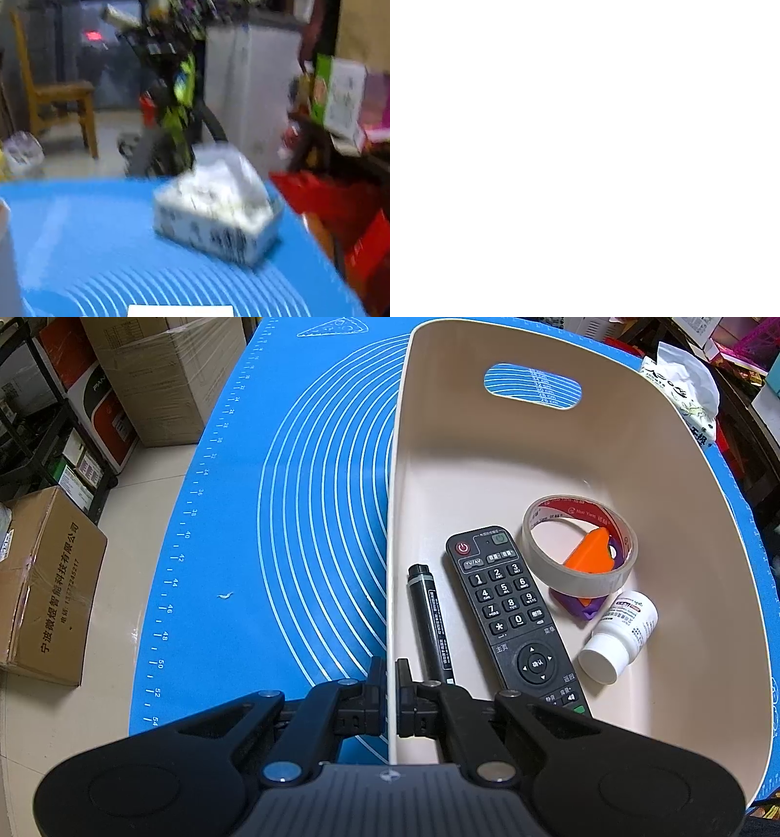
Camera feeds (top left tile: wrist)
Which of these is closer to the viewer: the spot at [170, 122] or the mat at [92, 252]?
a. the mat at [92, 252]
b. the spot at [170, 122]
a.
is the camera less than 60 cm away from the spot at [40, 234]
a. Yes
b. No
a.
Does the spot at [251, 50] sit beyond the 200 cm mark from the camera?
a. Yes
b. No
b.
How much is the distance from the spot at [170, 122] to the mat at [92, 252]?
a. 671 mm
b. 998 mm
a.
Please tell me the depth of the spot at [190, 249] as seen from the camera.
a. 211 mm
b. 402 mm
b.
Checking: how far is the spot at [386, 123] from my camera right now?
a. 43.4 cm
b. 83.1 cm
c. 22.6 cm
b.
